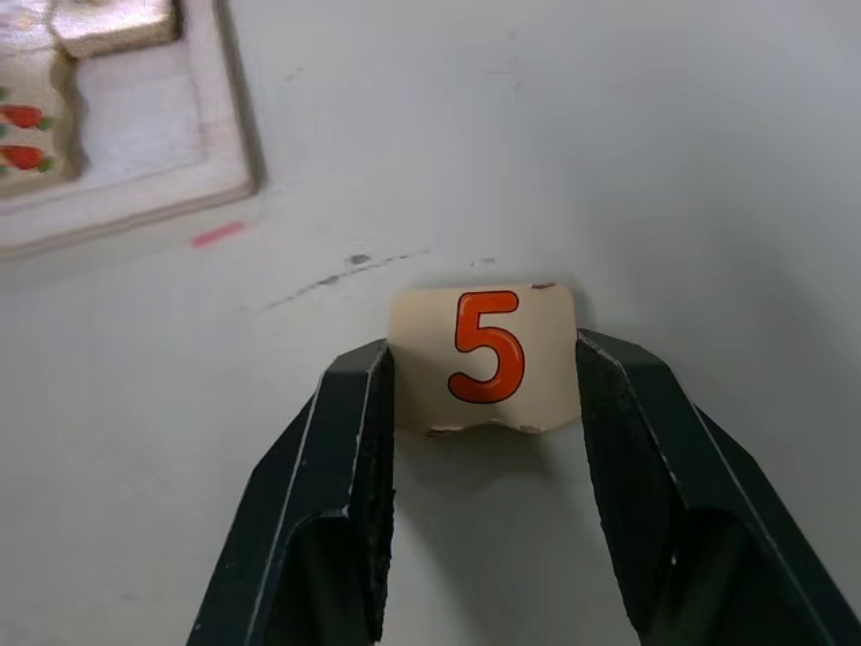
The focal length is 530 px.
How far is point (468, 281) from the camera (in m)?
0.109
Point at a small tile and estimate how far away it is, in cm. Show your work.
Pixel: (94, 27)
Endpoints: (53, 29), (175, 29)
Apparent size = 175 − 53 = 122 px
Actual size ≈ 2.9 cm
Distance from the camera = focal length × actual size / apparent size = 530 × 2.9 / 122 = 12.6 cm
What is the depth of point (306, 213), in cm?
11.5
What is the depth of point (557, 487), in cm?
9.4
